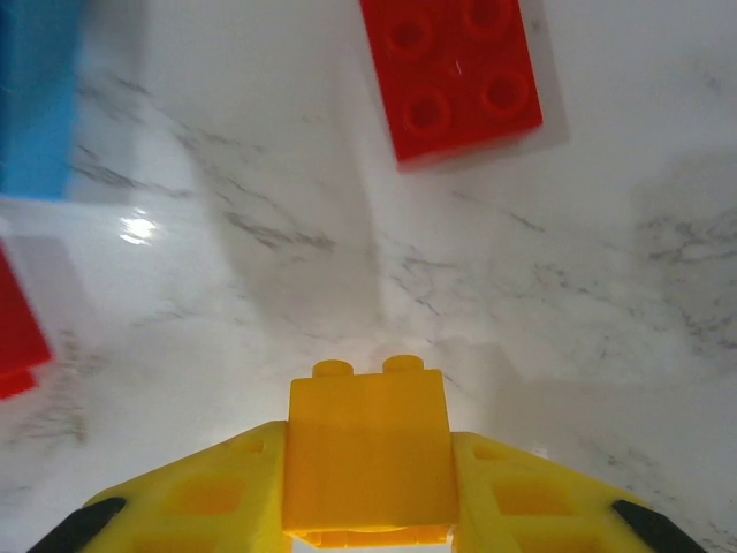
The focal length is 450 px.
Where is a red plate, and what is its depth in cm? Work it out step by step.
Pixel: (455, 75)
Opposite edges: (379, 85), (527, 50)
Apparent size = sqrt((527 - 379)^2 + (85 - 50)^2) = 152 px
Physical size ≈ 3.1 cm
Distance = focal length * physical size / apparent size = 450 * 3.1 / 152 = 9.2 cm
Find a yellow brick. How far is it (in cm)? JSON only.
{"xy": [366, 432], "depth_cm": 8.4}
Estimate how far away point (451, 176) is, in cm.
11.5
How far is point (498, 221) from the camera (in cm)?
11.5
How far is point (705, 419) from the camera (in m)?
0.117
